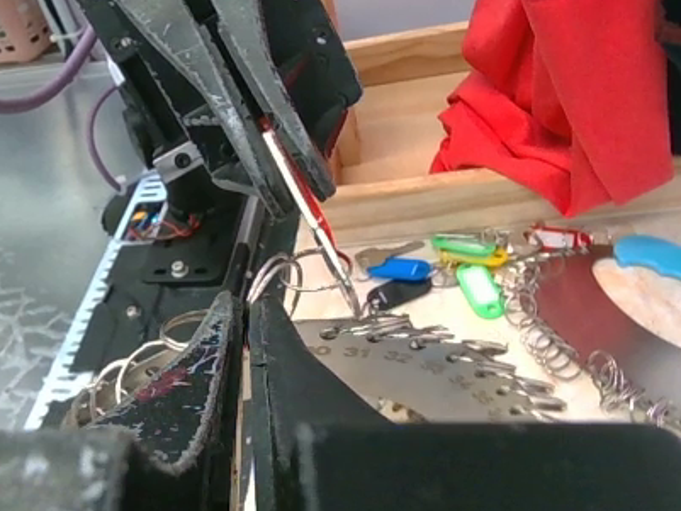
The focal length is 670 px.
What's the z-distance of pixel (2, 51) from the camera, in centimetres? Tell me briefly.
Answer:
The camera is separated from pixel (2, 51) by 84.5 cm.
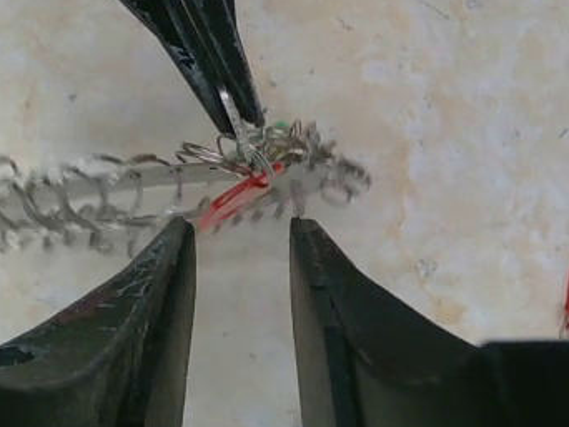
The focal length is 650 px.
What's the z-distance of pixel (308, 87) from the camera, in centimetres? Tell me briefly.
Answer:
The camera is separated from pixel (308, 87) by 34.3 cm.
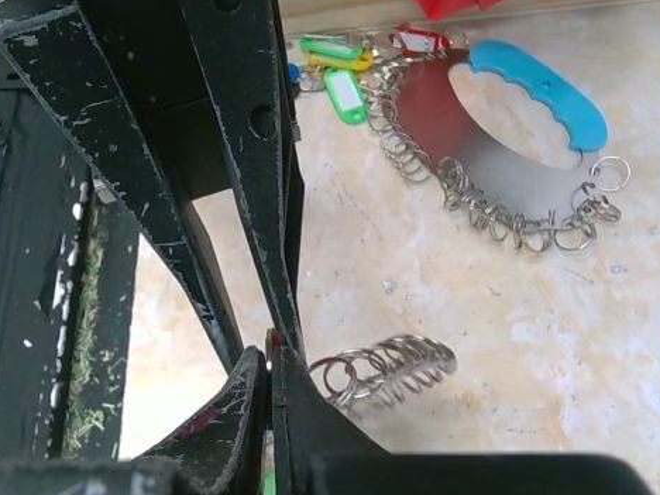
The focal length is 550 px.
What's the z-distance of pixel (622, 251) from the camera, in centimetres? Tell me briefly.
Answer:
The camera is separated from pixel (622, 251) by 36.6 cm.
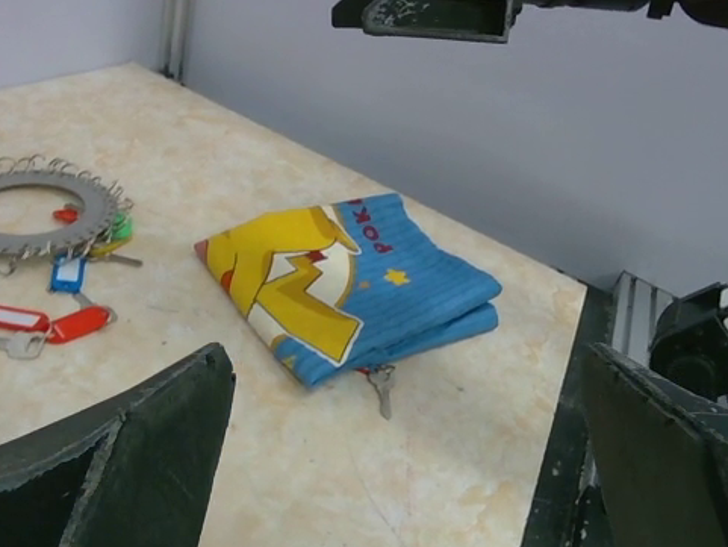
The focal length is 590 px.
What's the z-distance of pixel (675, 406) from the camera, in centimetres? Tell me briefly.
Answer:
The camera is separated from pixel (675, 406) by 9.9 cm.
